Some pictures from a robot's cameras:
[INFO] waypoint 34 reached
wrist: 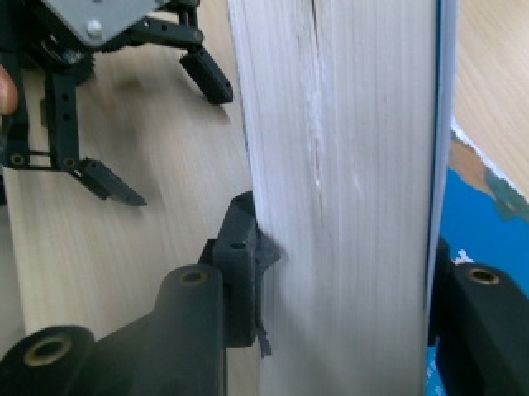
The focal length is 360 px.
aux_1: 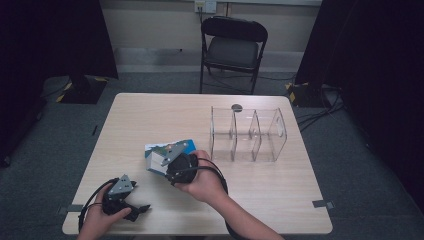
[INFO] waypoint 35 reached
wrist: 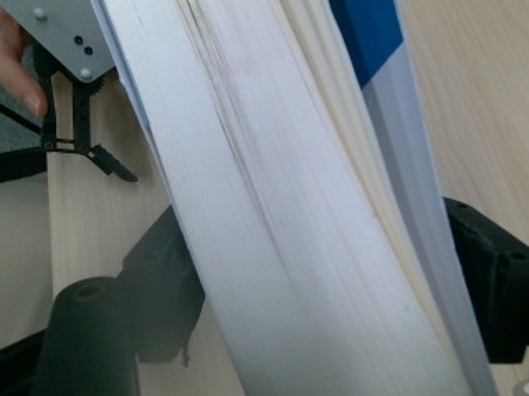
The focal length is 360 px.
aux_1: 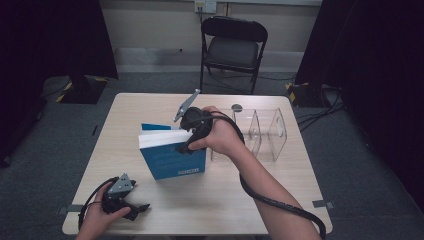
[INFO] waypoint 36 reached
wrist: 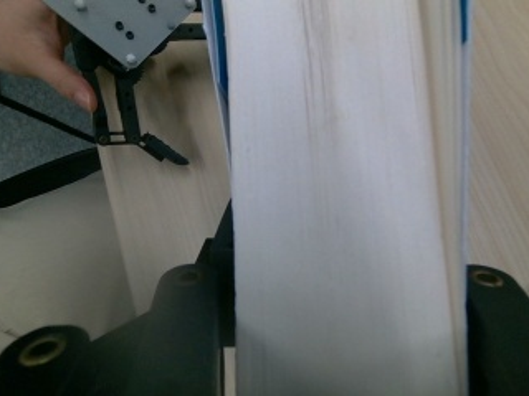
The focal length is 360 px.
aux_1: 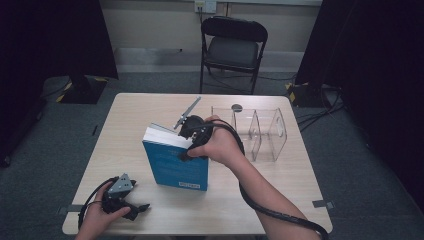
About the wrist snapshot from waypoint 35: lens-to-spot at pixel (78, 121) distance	0.279 m.
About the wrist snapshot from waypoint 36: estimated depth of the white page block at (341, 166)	0.067 m.
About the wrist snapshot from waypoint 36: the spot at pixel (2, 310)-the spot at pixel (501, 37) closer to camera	The spot at pixel (501, 37).
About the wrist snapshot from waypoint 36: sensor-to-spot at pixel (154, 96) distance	0.347 m.
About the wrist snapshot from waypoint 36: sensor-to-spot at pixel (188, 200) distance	0.318 m.
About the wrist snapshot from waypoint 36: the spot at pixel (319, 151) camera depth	0.068 m.
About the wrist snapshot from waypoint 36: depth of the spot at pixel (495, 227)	0.272 m.
